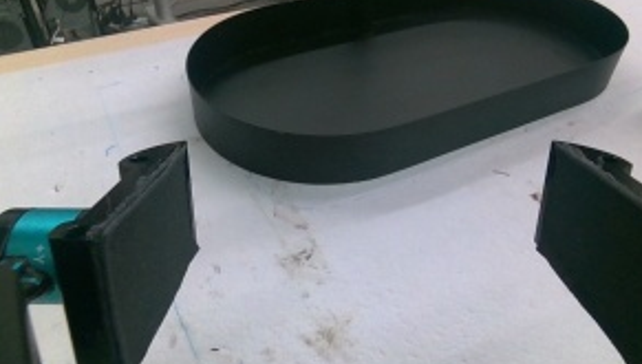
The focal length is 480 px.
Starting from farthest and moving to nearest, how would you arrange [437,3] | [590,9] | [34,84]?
[437,3] > [590,9] > [34,84]

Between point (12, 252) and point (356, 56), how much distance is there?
284 millimetres

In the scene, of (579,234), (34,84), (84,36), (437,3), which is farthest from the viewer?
(84,36)

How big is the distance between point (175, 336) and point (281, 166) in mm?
91

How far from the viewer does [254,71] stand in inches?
12.19

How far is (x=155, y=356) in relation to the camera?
0.556 ft

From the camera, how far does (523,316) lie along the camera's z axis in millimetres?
183

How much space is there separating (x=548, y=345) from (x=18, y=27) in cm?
137.5

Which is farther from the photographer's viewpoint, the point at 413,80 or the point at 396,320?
the point at 413,80

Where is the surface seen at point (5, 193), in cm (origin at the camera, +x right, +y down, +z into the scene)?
(-15.1, 0.5, 22.9)

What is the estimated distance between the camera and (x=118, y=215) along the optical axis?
73 millimetres

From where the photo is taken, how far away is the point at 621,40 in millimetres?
313

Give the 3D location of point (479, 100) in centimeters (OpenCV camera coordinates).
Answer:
(8.1, -4.2, 24.1)

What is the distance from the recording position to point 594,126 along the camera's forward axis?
0.907ft

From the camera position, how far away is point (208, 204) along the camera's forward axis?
0.740 ft

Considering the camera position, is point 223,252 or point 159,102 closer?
point 223,252

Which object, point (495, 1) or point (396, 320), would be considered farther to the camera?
point (495, 1)

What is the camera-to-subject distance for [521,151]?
0.846 ft

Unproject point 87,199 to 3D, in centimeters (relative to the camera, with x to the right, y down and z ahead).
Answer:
(-11.0, 0.8, 22.6)

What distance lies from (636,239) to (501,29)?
33.5 cm

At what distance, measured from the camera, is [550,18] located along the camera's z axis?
36.5 centimetres

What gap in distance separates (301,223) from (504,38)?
0.793ft

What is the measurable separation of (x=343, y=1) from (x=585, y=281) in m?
0.290
